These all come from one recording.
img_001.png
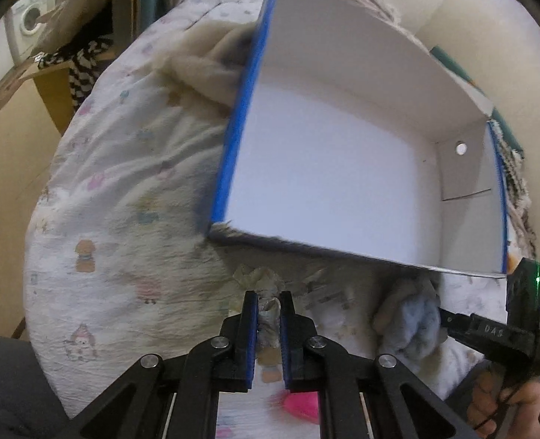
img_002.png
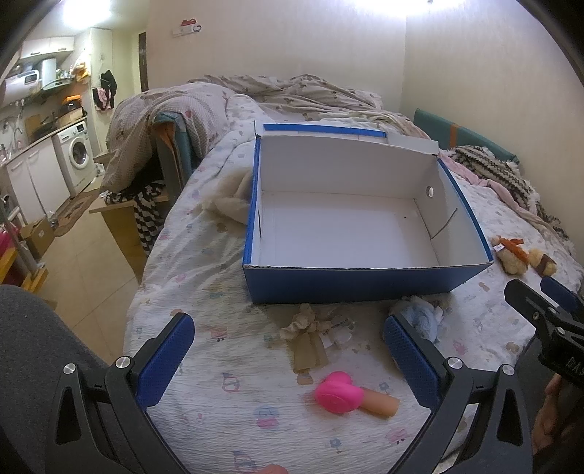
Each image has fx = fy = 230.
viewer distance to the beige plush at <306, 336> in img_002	26.1 centimeters
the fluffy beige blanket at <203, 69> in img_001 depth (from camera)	20.6 centimeters
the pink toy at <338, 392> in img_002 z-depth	17.6 centimeters
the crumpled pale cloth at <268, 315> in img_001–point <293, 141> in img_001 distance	17.7 centimeters
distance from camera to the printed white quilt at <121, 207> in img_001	16.6 centimeters
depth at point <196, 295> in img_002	29.5 centimeters
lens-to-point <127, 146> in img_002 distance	49.0 centimeters
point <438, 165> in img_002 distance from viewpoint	33.2 centimeters
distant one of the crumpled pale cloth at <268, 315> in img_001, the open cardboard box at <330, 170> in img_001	the open cardboard box
